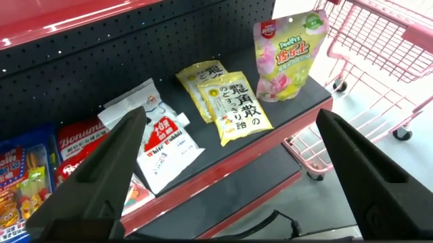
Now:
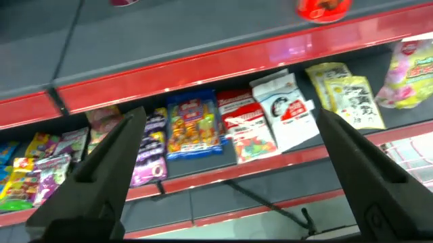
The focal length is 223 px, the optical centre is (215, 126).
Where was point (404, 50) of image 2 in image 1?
[264, 34]
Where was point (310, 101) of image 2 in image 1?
[183, 114]
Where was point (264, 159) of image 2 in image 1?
[132, 213]
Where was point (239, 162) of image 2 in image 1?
hidden
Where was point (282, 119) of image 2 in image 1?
[147, 148]
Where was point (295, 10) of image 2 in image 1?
out of view
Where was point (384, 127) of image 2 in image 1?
[272, 126]
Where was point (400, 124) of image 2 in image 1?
[287, 118]
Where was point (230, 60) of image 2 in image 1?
out of view
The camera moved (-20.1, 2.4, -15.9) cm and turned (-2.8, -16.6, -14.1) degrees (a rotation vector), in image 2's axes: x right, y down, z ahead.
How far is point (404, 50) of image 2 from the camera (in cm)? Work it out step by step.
Match in image 1: (264, 34)
Lens distortion: small
Corrected for the turn = (264, 34) rotated by (2.8, 16.6, 14.1) degrees = (367, 33)
Parallax in x = 367 - 404 = -37 px
Pixels from centre = 367 - 215 = 152 px
Depth = (focal length * move right - pixels from centre * move ahead) / parallax = (223 * (-20.1) - 152 * (-15.9)) / (-37) = (-4482.3 - (-2416.8)) / (-37) = -2065.5 / (-37) = 55.8 cm
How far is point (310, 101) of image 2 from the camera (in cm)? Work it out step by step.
Match in image 1: (183, 114)
Lens distortion: small
Corrected for the turn = (183, 114) rotated by (2.8, 16.6, 14.1) degrees = (253, 104)
Parallax in x = 253 - 310 = -57 px
Pixels from centre = 253 - 215 = 38 px
Depth = (focal length * move right - pixels from centre * move ahead) / parallax = (223 * (-20.1) - 38 * (-15.9)) / (-57) = (-4482.3 - (-604.2)) / (-57) = -3878.1 / (-57) = 68.0 cm
